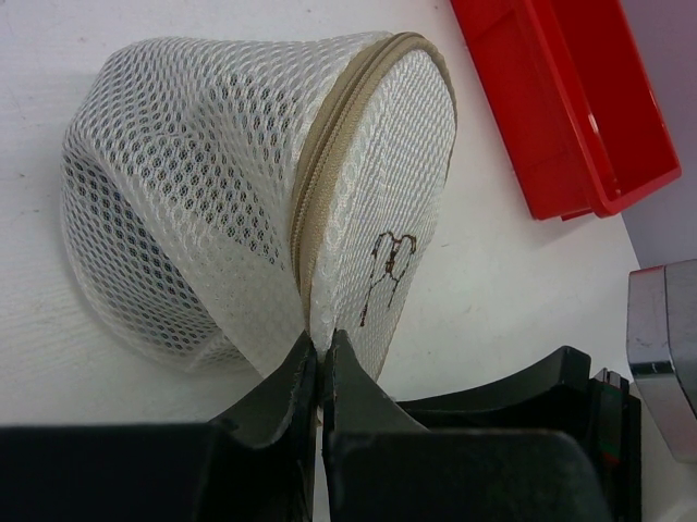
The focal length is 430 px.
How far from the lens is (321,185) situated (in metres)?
0.12

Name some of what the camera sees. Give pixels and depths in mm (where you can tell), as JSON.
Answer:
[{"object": "mesh", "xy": [120, 223]}, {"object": "lid", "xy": [383, 174], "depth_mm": 135}]

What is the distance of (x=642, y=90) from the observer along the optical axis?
56.6cm

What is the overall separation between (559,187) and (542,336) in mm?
149

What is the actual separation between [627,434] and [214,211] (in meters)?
0.16

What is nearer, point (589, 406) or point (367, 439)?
point (367, 439)

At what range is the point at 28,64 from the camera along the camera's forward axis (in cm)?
20.4

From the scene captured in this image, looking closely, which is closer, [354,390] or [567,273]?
[354,390]

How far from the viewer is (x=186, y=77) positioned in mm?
141

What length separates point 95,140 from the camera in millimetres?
147

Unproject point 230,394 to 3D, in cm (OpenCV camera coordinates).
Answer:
(-6.7, 7.0, 22.8)

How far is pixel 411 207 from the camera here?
157 millimetres

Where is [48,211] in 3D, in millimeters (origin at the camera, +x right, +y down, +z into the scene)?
(-143, -25, 196)

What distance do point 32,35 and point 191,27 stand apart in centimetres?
8.5

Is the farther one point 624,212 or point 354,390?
point 624,212

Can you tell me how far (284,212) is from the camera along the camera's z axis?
0.401 ft

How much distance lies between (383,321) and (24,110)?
19.6cm

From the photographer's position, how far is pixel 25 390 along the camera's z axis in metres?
0.18
